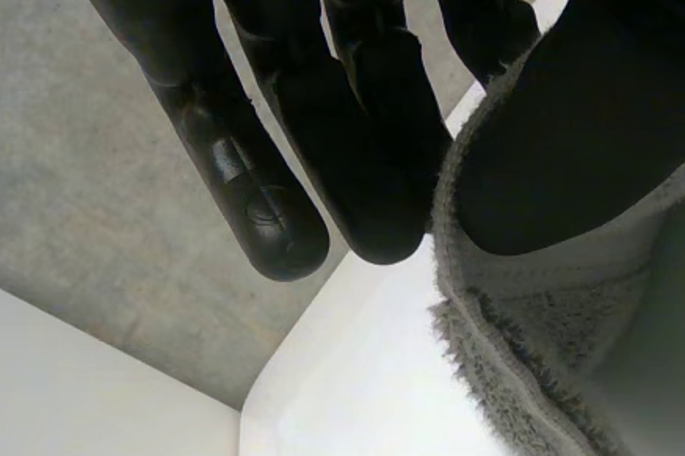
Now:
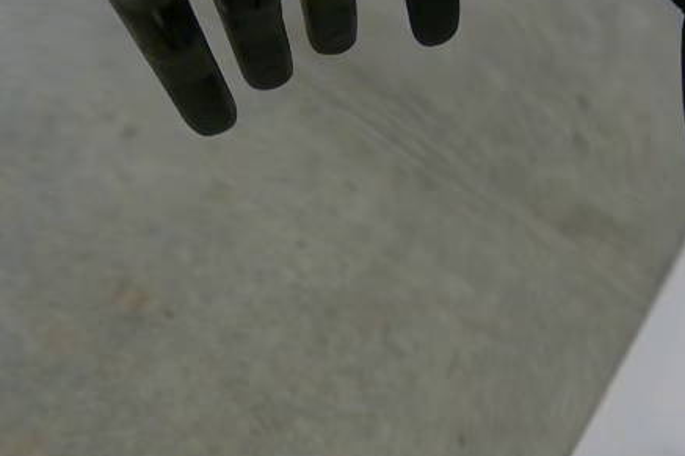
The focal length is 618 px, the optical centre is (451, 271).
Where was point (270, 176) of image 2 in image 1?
out of view
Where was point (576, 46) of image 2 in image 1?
out of view
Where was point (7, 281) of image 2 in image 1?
out of view
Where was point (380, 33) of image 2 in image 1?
out of view
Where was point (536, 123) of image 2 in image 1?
out of view
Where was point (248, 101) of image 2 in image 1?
out of view
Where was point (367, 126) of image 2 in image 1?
out of view
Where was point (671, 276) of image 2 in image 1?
out of view
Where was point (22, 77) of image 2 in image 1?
out of view
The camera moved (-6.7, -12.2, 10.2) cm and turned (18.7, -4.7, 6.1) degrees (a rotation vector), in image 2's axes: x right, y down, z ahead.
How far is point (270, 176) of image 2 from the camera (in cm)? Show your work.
In image 1: out of view, so can't triangulate
Estimated depth: about 54.1 cm
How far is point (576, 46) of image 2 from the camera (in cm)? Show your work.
In image 1: out of view, so can't triangulate
Estimated depth: about 61.7 cm
